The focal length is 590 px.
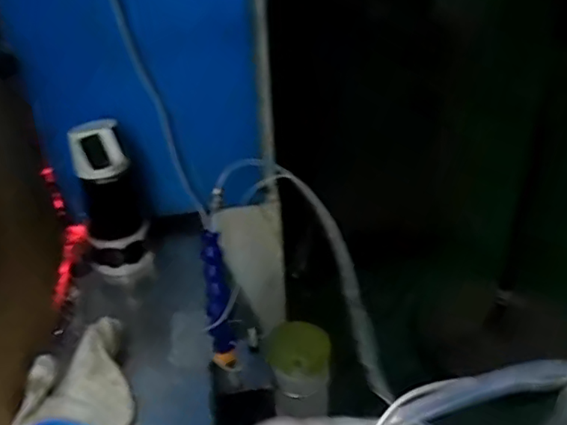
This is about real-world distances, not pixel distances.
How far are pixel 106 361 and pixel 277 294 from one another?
0.371 meters

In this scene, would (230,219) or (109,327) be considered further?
(230,219)

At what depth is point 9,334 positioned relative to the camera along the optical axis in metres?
0.603

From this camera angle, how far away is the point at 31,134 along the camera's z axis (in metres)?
0.752

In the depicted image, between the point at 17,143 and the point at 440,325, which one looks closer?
the point at 17,143

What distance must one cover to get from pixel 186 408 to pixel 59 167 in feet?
1.223

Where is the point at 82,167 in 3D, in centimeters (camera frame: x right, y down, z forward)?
(-23.6, -5.3, 69.6)

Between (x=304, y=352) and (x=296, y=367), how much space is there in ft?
0.064

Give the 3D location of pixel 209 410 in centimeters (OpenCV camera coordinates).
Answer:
(-7.7, 20.5, 61.4)

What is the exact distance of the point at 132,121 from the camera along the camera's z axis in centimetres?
77.0

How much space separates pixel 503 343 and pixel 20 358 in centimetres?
136.0

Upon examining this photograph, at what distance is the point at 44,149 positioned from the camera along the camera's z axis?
0.772 m

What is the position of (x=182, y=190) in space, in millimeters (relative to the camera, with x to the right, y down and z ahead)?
(-141, -31, 828)

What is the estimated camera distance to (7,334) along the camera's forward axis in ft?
1.971

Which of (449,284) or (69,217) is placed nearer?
(69,217)

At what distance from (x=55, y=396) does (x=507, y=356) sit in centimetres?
132.3

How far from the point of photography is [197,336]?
2.287ft

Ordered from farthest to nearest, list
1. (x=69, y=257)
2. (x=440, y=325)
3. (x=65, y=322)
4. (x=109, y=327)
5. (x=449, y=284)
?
(x=449, y=284) > (x=440, y=325) > (x=69, y=257) > (x=65, y=322) > (x=109, y=327)

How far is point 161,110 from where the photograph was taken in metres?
0.764

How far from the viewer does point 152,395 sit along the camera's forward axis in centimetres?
63.3

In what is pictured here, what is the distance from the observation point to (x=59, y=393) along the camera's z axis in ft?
2.052

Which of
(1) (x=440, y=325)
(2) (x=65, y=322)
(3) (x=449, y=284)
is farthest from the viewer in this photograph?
(3) (x=449, y=284)

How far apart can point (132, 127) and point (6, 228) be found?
209 millimetres
